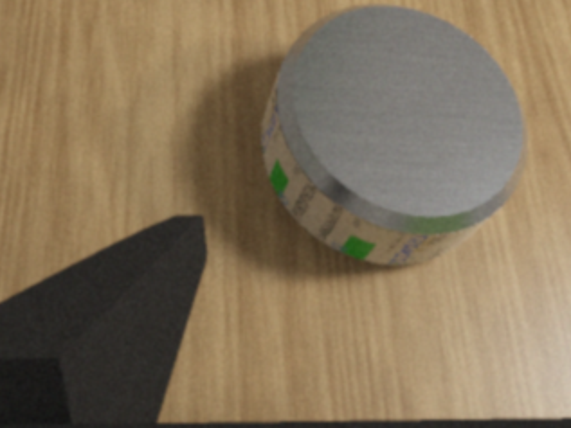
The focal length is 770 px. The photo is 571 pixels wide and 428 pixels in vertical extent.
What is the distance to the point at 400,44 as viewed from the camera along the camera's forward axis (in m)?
0.246

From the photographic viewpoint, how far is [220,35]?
0.275m

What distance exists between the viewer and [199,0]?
27.9cm

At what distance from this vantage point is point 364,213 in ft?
0.729

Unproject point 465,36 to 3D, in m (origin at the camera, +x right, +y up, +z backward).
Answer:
(0.061, 0.060, -0.253)

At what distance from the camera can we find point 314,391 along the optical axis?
0.233m

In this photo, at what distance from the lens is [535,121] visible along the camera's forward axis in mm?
290

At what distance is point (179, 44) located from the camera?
0.271 meters

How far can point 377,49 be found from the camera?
243 mm
